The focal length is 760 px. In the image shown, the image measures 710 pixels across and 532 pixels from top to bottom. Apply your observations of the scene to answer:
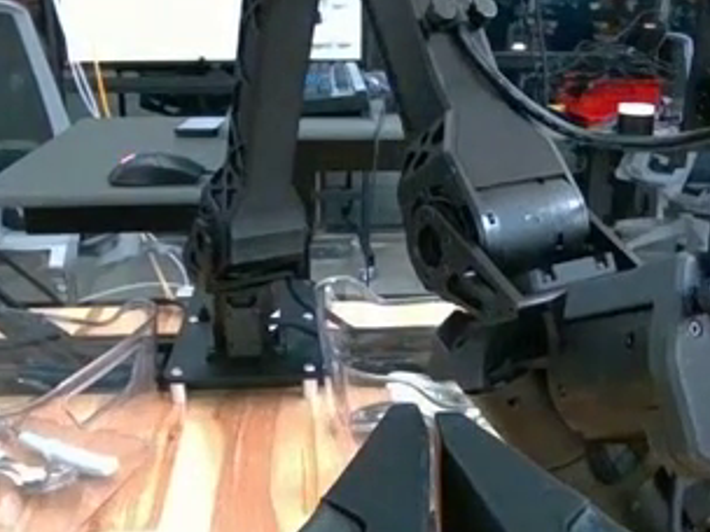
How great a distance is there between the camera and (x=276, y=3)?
0.468 metres

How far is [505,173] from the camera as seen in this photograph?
1.066 feet

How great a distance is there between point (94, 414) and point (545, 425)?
35.9 cm

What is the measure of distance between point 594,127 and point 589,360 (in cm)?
232.1

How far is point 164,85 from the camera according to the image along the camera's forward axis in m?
3.145

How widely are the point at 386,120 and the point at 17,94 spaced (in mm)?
1383

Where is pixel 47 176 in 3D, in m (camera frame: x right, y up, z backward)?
(-0.434, 0.127, -1.086)

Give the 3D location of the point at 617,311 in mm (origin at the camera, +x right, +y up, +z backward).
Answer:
(95, -16, -269)

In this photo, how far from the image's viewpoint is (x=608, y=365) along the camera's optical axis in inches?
10.49

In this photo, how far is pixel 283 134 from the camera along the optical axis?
1.762 feet

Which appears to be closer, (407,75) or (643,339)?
(643,339)

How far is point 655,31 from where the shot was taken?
279.3 cm

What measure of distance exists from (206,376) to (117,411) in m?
0.085

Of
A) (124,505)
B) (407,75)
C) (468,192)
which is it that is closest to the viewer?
(468,192)

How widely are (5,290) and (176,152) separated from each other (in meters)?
0.623

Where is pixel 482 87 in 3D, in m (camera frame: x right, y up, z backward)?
(0.058, 0.080, -0.344)

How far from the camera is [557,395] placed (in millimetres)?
288

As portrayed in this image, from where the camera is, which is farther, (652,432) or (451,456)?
(652,432)

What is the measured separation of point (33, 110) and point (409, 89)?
6.389 ft

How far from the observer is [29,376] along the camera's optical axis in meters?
0.608

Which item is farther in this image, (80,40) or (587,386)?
(80,40)

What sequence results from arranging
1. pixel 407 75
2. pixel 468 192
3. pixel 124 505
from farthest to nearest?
pixel 124 505
pixel 407 75
pixel 468 192

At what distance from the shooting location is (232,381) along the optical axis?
0.619 m
